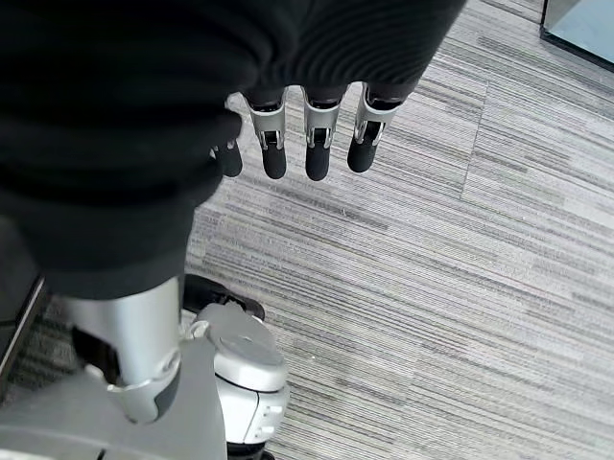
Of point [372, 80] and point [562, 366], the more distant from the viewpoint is point [562, 366].
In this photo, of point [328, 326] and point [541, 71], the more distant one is point [541, 71].
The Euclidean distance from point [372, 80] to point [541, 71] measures 34.5 inches.
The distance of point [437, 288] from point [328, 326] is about 9.0 inches.
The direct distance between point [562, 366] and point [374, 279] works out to 16.1 inches.
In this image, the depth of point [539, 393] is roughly 22.9 inches.
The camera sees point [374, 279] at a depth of 23.3 inches.
